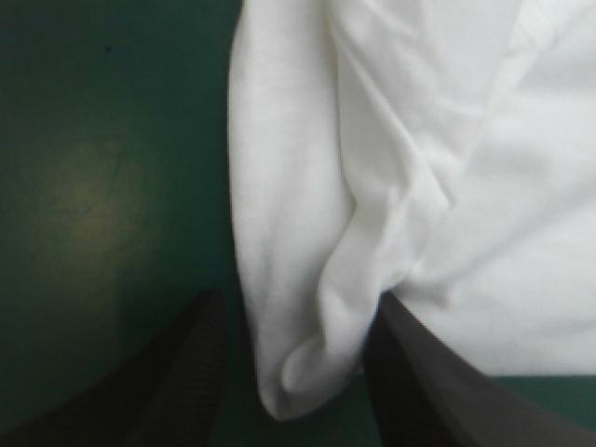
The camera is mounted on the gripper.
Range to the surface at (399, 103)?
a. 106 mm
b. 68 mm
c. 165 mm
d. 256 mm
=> a
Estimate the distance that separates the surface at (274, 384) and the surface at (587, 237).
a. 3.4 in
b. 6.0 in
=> a
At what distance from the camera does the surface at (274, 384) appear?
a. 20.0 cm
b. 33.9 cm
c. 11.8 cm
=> c
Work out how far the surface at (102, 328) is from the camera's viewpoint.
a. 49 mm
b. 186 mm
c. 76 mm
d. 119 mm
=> d
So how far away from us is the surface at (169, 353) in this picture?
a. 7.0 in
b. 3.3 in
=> b
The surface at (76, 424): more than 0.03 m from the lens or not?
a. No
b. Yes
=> b
